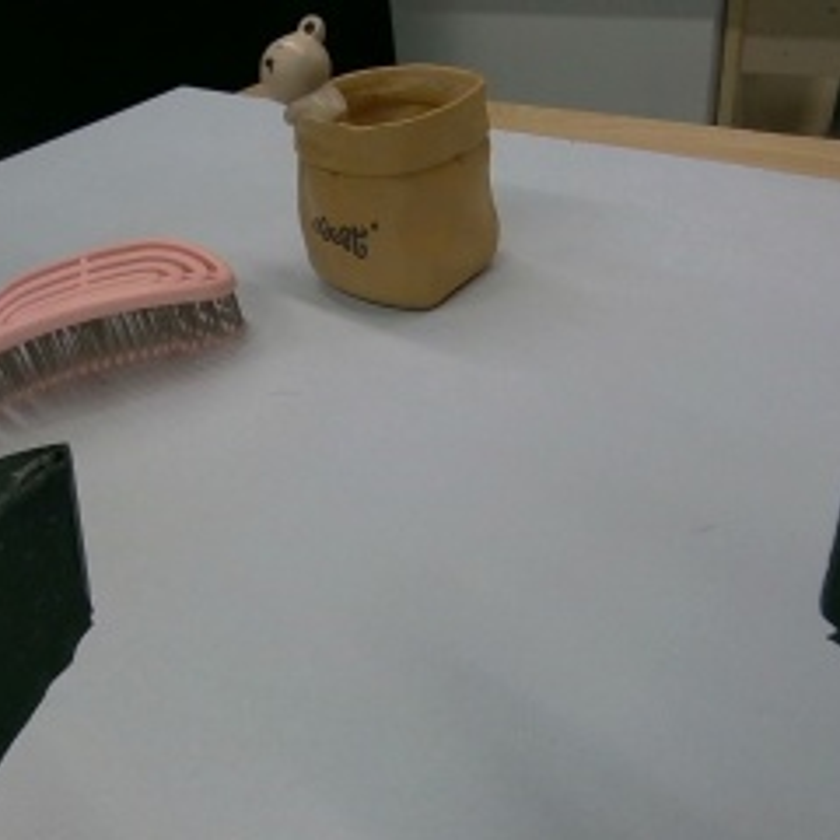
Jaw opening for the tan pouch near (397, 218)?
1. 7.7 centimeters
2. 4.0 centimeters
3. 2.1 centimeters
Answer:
1. 7.7 centimeters
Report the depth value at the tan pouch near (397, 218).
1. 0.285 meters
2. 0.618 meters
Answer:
1. 0.285 meters
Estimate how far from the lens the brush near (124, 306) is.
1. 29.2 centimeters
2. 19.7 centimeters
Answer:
1. 29.2 centimeters
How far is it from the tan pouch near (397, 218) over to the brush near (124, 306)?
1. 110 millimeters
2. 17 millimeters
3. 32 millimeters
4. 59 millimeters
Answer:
1. 110 millimeters
